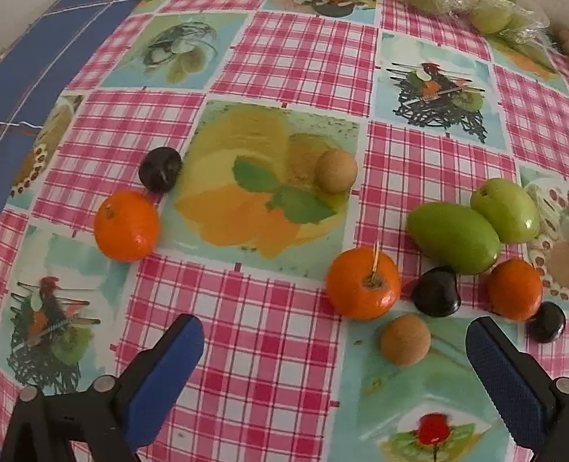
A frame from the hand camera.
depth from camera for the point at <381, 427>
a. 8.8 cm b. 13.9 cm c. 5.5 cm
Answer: b. 13.9 cm
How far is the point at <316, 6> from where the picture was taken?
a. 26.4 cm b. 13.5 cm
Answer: a. 26.4 cm
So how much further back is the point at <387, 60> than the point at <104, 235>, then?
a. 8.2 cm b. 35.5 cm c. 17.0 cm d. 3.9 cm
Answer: a. 8.2 cm
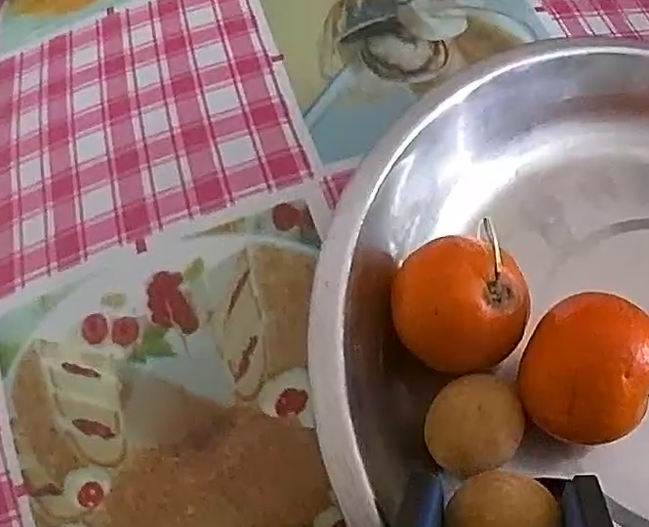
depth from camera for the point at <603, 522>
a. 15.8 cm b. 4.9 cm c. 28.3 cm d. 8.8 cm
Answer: d. 8.8 cm
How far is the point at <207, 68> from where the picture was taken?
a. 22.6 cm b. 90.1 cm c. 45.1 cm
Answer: a. 22.6 cm
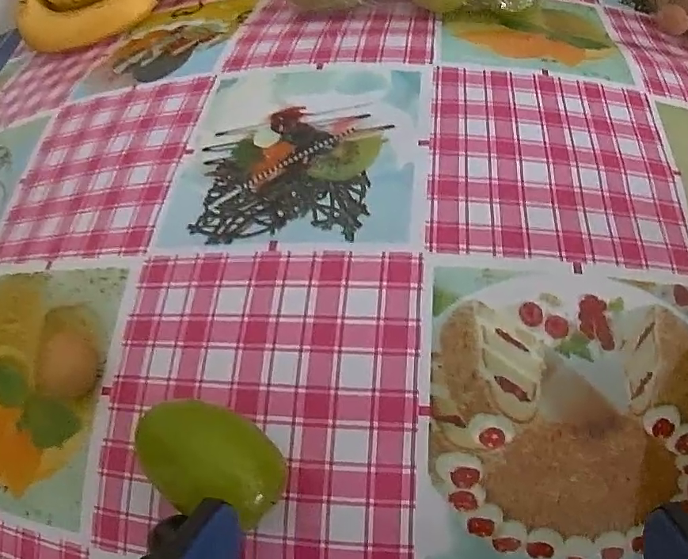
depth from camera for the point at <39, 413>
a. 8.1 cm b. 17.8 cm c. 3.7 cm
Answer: b. 17.8 cm
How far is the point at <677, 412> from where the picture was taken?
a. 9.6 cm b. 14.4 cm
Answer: b. 14.4 cm
